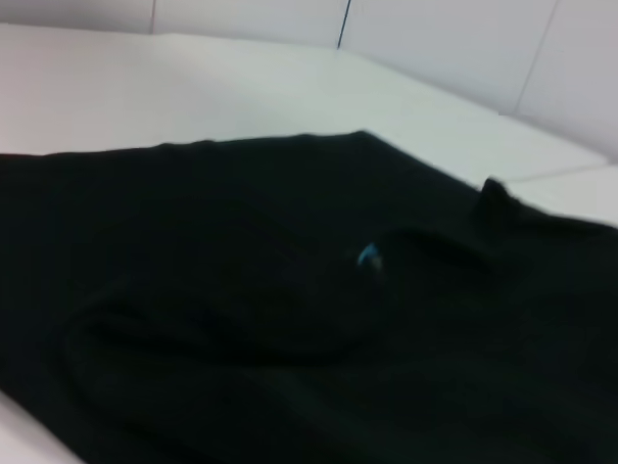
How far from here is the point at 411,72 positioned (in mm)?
1093

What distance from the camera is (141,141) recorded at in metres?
0.545

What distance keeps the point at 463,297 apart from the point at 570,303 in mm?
84

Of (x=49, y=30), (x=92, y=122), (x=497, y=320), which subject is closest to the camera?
(x=497, y=320)

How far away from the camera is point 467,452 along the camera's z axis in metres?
0.288

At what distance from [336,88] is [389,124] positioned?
140 mm

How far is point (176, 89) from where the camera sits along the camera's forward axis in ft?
2.327

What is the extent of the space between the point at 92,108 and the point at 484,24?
658 mm

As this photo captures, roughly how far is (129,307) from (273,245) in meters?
0.125

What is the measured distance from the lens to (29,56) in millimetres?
697

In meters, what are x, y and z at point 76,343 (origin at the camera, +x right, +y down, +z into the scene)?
(-0.109, 0.052, 0.291)

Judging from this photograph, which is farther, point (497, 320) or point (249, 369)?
point (497, 320)

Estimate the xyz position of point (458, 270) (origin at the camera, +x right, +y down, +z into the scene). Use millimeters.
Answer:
(108, 28, 457)

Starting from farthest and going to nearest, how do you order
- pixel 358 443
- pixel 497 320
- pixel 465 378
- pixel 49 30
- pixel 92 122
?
pixel 49 30
pixel 92 122
pixel 497 320
pixel 465 378
pixel 358 443

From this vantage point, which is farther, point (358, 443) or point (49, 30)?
point (49, 30)

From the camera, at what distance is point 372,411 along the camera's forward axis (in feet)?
0.965

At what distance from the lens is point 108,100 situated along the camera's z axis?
2.036 feet

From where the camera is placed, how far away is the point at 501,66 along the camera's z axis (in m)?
0.985

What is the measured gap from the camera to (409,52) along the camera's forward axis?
1.087m

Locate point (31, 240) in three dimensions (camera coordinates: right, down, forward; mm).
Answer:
(-162, 5, 364)

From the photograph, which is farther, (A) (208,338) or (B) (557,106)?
(B) (557,106)

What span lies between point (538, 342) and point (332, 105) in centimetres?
48.1

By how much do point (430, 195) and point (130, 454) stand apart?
403 millimetres
